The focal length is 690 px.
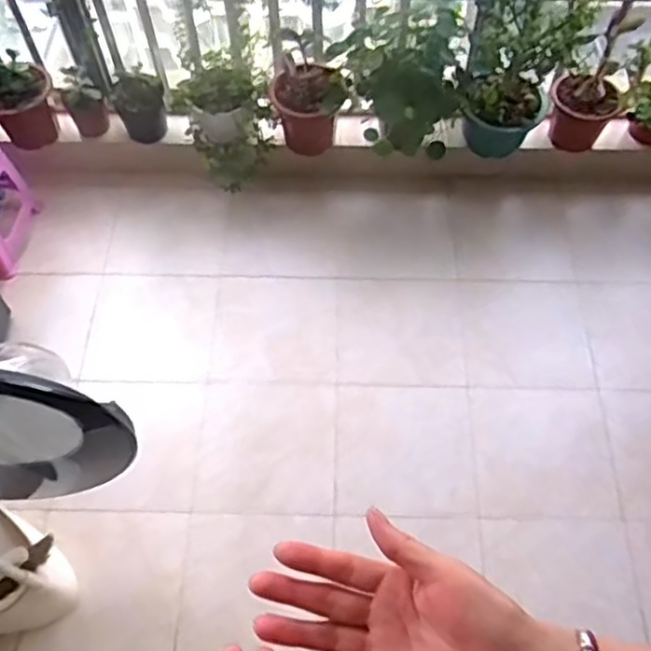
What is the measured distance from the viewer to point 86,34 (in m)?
1.689

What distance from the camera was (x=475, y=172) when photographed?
181.5cm

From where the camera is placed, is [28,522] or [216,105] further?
[216,105]

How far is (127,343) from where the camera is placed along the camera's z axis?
1684 millimetres

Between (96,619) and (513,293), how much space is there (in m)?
1.160

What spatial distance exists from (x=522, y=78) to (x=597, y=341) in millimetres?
644

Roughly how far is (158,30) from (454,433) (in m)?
1.182

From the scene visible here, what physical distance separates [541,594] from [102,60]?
5.203ft

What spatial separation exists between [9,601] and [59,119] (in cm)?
116.1

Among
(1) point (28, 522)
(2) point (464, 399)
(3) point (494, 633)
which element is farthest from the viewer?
(2) point (464, 399)

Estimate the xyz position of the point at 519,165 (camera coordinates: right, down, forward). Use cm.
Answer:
(50.0, -41.2, 178.8)

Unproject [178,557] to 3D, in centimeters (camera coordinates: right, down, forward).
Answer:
(-29.5, 46.6, 139.7)

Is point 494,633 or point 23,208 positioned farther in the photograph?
point 23,208

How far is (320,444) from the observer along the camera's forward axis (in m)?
1.509

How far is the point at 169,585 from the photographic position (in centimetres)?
137.1

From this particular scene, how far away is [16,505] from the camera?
138.8 centimetres

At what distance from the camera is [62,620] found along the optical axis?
4.390ft

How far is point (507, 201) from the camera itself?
188.9cm

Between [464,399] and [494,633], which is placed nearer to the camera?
[494,633]

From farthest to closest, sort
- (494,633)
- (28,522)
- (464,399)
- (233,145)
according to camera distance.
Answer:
(233,145) > (464,399) > (28,522) > (494,633)

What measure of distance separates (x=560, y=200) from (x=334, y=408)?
2.886 ft

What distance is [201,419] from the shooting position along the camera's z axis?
4.976 ft

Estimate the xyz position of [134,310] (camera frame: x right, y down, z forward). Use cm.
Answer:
(-46.4, -3.7, 169.1)
